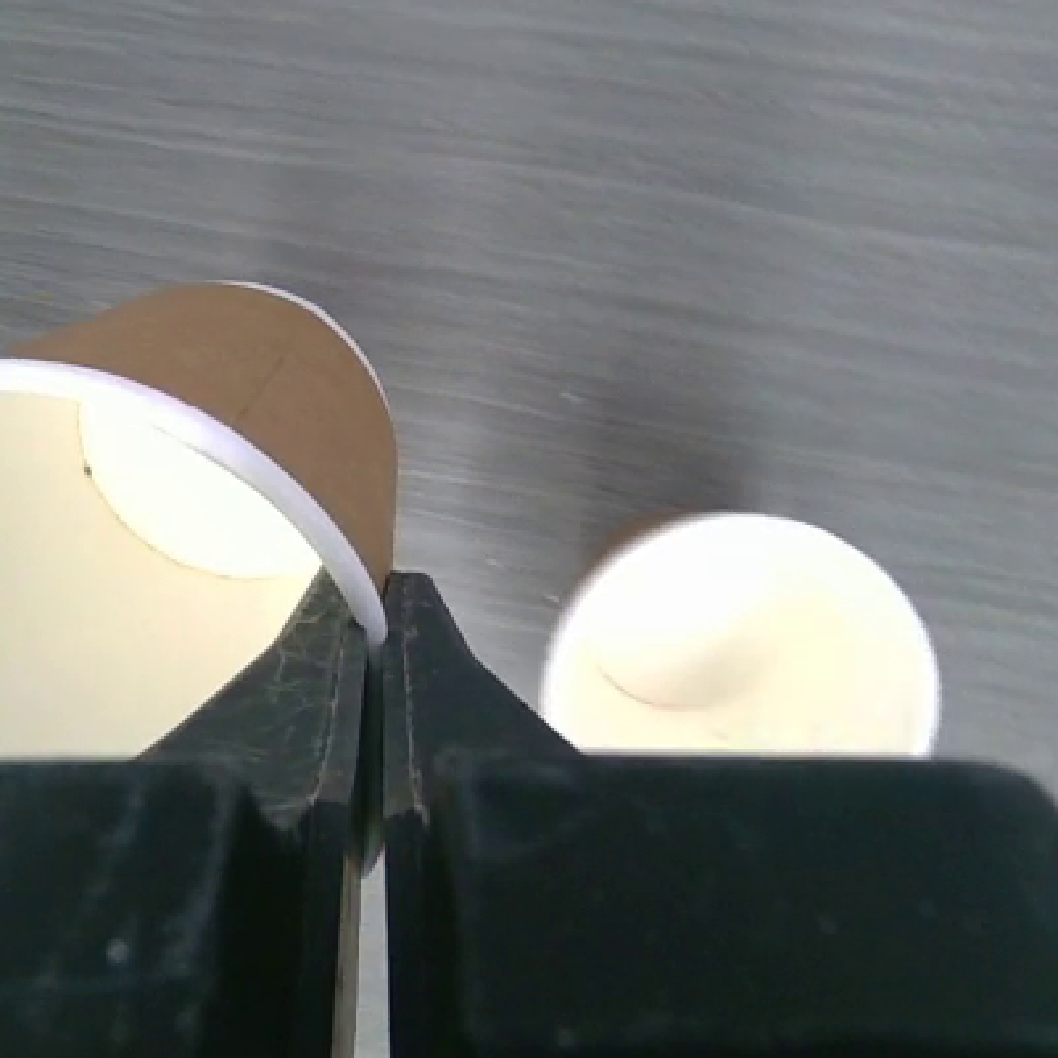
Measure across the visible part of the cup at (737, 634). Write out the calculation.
Physical size ≈ 8.3 cm
Edge pixels: (556, 633), (928, 636)
Apparent size = √((928 − 556)² + (636 − 633)²) = 372 px
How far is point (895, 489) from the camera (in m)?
0.317
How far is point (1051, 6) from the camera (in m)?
0.297
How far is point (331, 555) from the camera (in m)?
0.111
